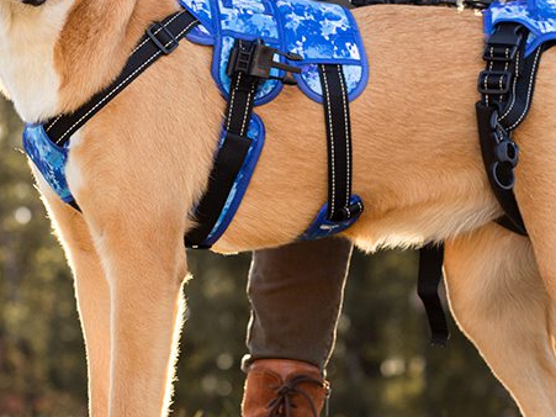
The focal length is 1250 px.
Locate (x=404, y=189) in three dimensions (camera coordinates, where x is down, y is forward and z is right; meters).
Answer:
(-0.06, 3.91, 0.40)

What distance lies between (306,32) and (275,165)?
16.6 inches

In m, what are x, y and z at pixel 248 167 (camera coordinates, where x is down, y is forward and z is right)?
(-0.12, 3.71, -0.09)

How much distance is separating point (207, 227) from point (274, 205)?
0.21 metres

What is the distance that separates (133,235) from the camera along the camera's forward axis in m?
3.52

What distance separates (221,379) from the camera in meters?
19.6

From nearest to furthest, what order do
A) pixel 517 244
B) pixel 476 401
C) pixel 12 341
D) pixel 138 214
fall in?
pixel 138 214 < pixel 517 244 < pixel 476 401 < pixel 12 341

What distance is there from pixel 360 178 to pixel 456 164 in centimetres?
31

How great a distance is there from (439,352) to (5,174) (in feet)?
34.5

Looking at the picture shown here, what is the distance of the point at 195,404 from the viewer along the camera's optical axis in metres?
19.9

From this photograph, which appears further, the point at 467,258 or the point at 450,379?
the point at 450,379

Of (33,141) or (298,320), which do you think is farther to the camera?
(298,320)

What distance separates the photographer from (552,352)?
4.42 metres

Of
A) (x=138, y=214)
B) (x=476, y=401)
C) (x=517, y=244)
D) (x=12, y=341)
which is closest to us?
(x=138, y=214)

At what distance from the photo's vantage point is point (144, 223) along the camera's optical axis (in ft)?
11.6

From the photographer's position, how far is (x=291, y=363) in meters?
4.33

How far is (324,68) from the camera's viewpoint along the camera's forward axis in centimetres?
378

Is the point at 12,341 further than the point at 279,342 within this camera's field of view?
Yes

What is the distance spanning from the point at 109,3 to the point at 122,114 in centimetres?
39

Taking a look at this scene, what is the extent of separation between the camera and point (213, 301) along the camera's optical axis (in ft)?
61.1

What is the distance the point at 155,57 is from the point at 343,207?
2.44 feet

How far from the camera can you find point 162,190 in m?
3.55

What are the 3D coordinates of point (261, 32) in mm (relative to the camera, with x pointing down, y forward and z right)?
(-525, 3746, -48)
